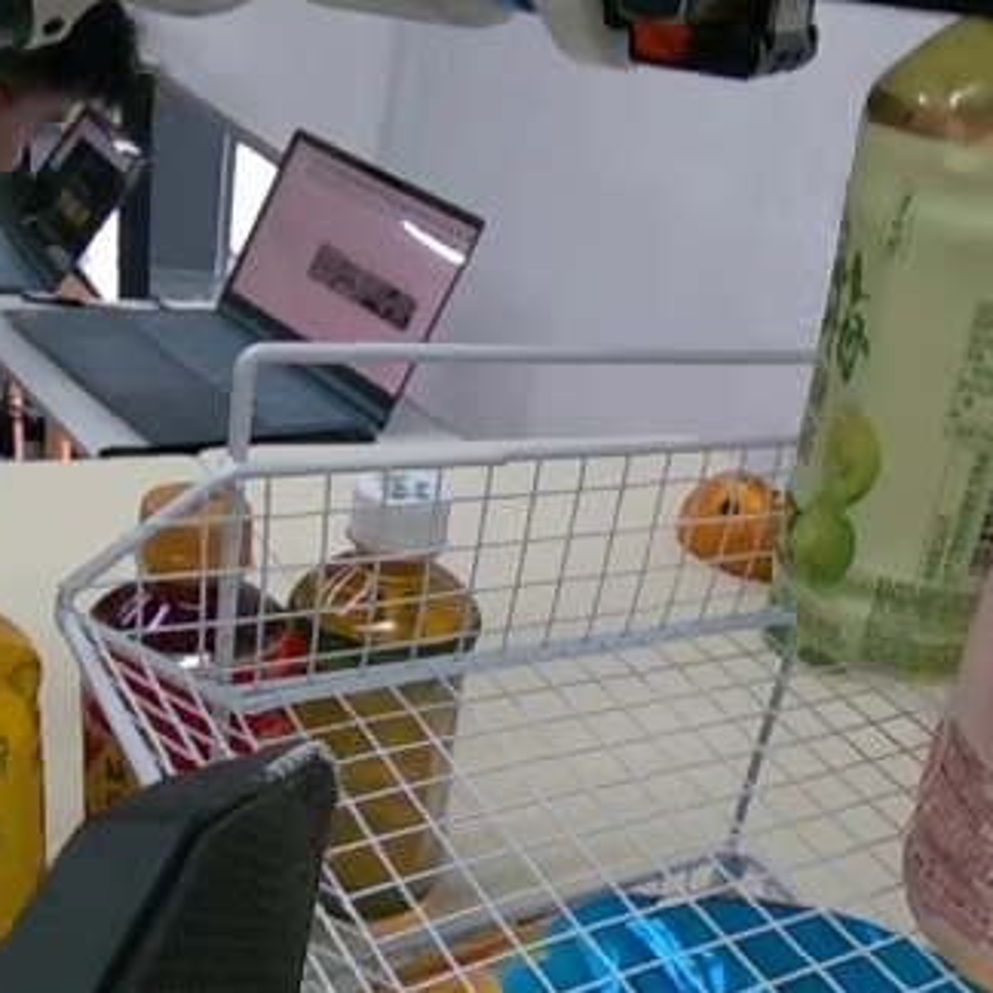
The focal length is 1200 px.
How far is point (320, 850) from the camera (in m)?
0.099
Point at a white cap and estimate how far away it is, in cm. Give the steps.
Location: (399, 516)
Opposite edges: (350, 511), (448, 511)
Size in the image = 448 - 350 = 98 px
Physical size ≈ 2.9 cm
Depth = focal length × physical size / size in the image = 1200 × 2.9 / 98 = 35.5 cm
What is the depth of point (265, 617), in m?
0.337
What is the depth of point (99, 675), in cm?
21.4
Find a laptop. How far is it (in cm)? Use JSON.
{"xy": [353, 255], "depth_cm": 112.5}
